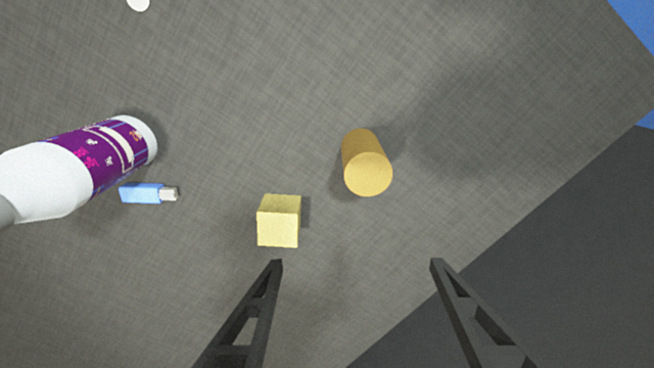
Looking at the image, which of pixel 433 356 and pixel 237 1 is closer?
pixel 237 1

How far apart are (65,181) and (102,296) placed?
0.27m

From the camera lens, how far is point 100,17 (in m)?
0.24

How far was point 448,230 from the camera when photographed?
1.083 feet

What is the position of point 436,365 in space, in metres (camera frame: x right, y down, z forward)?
(0.171, 0.283, 0.452)

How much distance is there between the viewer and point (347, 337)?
0.41 meters

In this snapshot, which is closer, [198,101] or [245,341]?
[198,101]

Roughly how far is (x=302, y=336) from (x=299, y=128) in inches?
11.65

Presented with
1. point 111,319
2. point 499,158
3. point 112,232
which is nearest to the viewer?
point 499,158

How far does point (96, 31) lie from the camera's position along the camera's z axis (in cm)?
24.8

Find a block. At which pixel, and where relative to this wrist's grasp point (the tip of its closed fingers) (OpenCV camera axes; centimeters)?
(279, 220), offset (-5.8, 0.2, 16.0)

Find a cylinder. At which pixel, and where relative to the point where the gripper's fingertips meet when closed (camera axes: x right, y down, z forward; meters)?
[365, 163], offset (0.017, -0.049, 0.099)

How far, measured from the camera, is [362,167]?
0.22 m

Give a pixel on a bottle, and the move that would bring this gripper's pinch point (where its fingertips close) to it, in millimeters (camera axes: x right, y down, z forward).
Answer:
(71, 169), offset (-185, -43, 75)

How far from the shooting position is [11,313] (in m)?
0.39

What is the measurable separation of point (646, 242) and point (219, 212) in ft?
1.56

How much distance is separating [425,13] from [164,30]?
0.724 feet

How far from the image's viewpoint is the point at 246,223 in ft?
1.08

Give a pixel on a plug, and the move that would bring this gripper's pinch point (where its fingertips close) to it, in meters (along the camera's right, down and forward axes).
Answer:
(147, 192), offset (-0.195, -0.025, 0.176)

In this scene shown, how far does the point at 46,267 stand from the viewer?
0.36 metres

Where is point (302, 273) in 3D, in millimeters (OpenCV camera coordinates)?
(-30, 110, 358)
